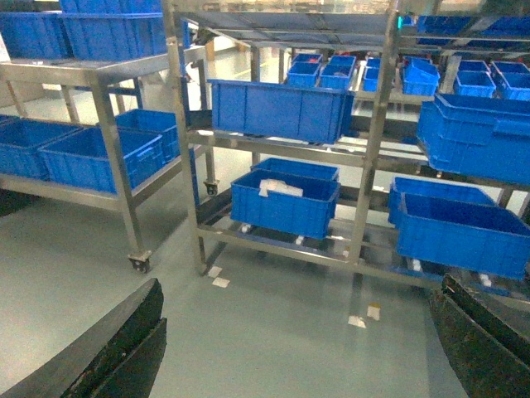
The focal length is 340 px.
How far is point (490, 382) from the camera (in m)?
0.08
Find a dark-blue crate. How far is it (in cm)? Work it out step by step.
Pixel: (304, 215)
Edges: (232, 195), (334, 211)
Span in pixels = √((334 - 232)² + (211 - 195)²) = 103 px
Physical span ≈ 42.4 cm
Depth = focal length · physical span / span in pixels = 340 · 42.4 / 103 = 140.0 cm
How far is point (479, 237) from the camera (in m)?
1.17
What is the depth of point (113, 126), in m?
1.20
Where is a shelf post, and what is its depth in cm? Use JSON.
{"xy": [387, 72], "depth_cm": 88.4}
